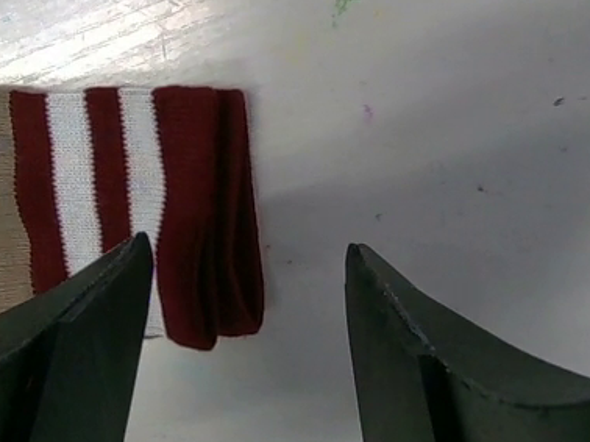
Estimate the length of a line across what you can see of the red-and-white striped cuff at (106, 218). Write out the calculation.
Actual span: about 6.8 cm
Edge pixels: (24, 224), (253, 210)
Span in the image = sqrt((253 - 24)^2 + (224 - 210)^2) = 229 px
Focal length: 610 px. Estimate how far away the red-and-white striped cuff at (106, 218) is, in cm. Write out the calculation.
Distance = focal length * actual span / span in the image = 610 * 6.8 / 229 = 18.1 cm
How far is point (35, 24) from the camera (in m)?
0.169
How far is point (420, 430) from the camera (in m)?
0.076
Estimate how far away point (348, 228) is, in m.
0.175
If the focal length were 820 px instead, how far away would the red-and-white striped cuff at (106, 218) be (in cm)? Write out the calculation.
Distance = focal length * actual span / span in the image = 820 * 6.8 / 229 = 24.3 cm
